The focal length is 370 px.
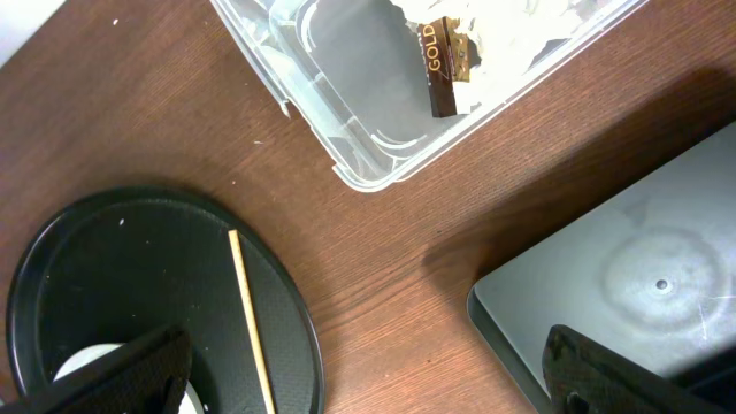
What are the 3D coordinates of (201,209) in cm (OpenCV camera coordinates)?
(-15.6, 0.4, 35.7)

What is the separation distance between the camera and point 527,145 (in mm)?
300

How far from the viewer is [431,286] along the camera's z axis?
1.074 feet

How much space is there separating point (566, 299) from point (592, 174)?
103 mm

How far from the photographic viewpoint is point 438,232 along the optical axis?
1.054 ft

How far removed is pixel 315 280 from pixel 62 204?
11.52 inches

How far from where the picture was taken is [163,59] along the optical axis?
357 mm

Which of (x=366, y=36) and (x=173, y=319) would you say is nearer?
(x=366, y=36)

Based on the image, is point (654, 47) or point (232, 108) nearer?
point (654, 47)

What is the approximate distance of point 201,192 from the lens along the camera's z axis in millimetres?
363

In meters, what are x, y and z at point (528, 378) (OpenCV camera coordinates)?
(0.139, 0.147, 0.315)

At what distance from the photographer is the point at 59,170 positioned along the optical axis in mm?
395

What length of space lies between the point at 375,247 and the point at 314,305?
0.082 metres

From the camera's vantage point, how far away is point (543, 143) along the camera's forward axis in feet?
0.976

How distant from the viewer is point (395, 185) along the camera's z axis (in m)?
0.325

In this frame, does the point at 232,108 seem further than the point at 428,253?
Yes

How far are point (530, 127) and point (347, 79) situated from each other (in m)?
0.155
